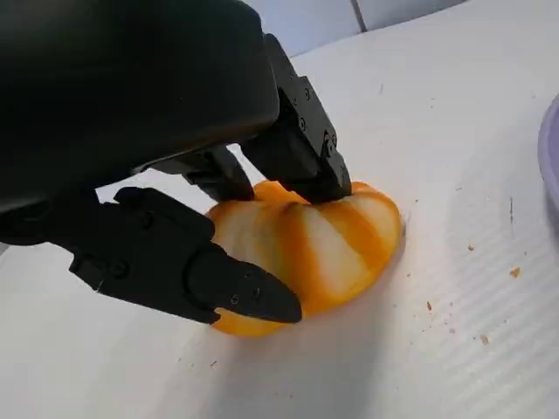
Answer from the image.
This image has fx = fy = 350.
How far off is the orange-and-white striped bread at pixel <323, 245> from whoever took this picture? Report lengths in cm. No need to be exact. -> 14
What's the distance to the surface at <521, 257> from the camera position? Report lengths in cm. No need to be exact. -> 13
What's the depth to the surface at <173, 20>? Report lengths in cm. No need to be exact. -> 6
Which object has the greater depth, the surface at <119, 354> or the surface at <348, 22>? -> surface at <348, 22>
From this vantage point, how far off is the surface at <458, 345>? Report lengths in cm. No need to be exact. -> 12
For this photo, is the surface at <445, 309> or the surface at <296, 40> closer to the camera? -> surface at <445, 309>
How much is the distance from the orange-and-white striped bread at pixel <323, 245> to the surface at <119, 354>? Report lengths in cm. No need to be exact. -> 15
